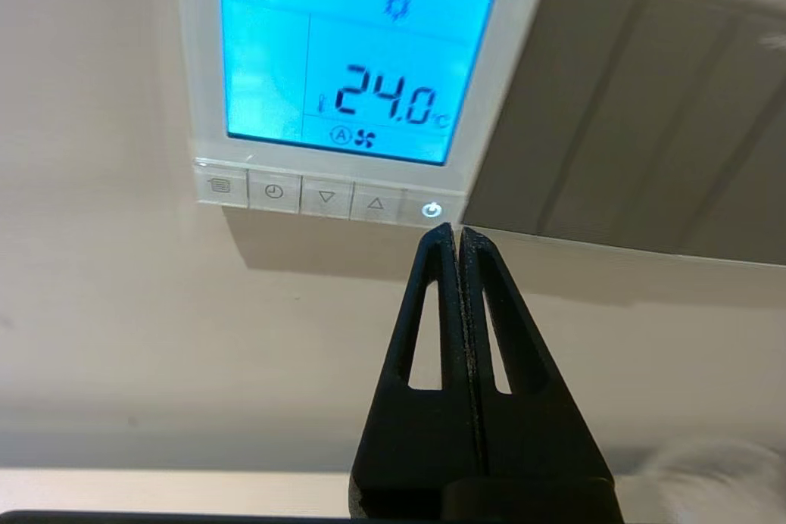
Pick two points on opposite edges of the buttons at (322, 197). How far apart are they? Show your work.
Real size: about 1.6 cm
Opposite edges: (301, 195), (351, 200)
Apparent size = sqrt((351 - 301)^2 + (200 - 195)^2) = 50 px
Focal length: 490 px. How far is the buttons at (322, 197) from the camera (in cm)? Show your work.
Distance = focal length * real size / apparent size = 490 * 1.6 / 50 = 15.7 cm
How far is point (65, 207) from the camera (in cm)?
17.2
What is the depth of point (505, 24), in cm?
12.5
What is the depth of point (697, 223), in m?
0.178
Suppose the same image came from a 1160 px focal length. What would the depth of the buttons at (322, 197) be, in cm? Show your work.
Distance = focal length * real size / apparent size = 1160 * 1.6 / 50 = 37.1 cm
